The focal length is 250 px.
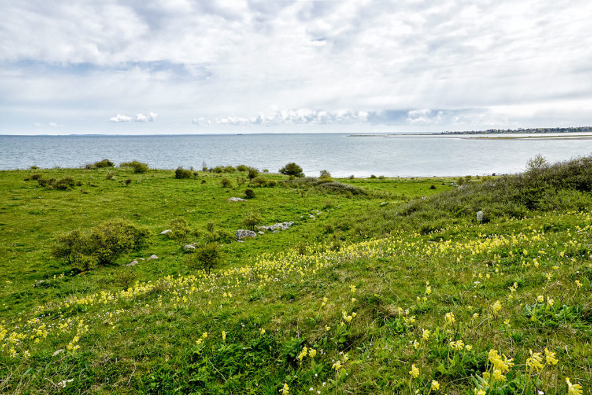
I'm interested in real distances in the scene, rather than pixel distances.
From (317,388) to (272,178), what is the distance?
158 feet

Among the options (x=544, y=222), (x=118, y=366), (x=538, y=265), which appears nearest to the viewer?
(x=118, y=366)

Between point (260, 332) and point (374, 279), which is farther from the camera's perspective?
point (374, 279)

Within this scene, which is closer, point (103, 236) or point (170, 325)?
point (170, 325)

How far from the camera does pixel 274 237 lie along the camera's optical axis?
2217 cm

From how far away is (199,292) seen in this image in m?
9.79

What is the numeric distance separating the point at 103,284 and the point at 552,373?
17.7m

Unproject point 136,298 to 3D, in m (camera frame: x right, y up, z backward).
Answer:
(-6.53, -4.15, -10.33)

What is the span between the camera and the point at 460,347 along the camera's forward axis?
11.1ft

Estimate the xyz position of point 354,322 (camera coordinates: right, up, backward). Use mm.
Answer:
(1268, -2712, -5445)

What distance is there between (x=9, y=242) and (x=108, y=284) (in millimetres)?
13862

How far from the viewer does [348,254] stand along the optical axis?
1164cm

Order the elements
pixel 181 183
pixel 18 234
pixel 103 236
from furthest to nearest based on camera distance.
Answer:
pixel 181 183 > pixel 18 234 > pixel 103 236

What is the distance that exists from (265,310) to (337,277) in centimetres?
303

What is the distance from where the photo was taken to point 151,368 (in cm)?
538

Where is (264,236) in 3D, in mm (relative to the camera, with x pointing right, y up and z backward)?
(-2828, -3528, -22609)

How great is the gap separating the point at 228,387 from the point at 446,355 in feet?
12.3

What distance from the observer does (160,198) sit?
117 feet

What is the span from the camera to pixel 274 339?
548 centimetres

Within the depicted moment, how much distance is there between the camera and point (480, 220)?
16.0 metres

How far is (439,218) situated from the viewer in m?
18.2

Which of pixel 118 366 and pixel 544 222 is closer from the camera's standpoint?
pixel 118 366

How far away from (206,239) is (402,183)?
47701mm
